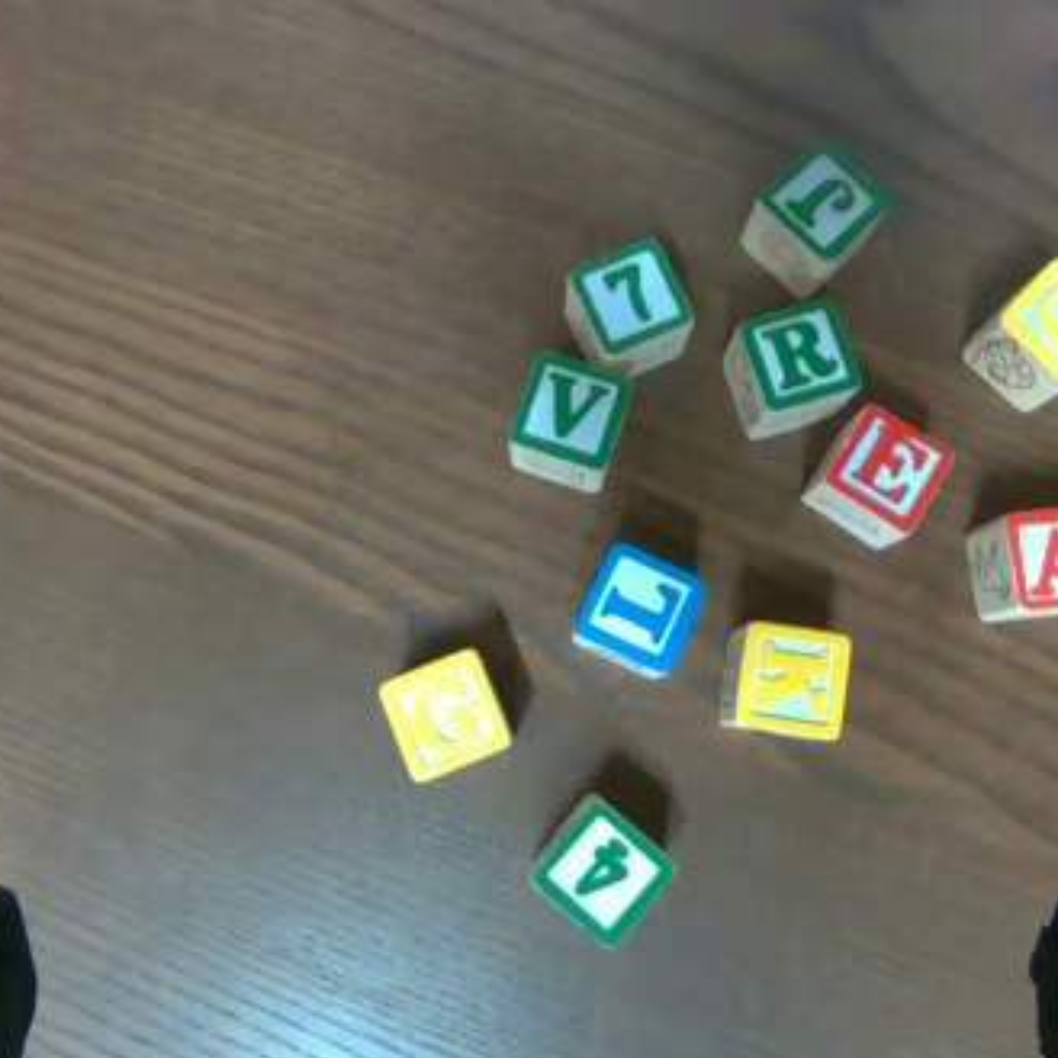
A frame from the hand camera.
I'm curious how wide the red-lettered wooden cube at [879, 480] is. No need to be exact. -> The physical width of the red-lettered wooden cube at [879, 480] comes out to 3 cm.
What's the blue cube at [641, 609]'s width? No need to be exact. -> A gripper closing on the blue cube at [641, 609] needs an opening of about 3 cm.
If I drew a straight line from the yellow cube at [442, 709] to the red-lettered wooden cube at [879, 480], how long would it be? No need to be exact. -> The 3D distance between the yellow cube at [442, 709] and the red-lettered wooden cube at [879, 480] comes to 14 cm.
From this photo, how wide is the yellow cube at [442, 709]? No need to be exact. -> The physical width of the yellow cube at [442, 709] comes out to 3 cm.
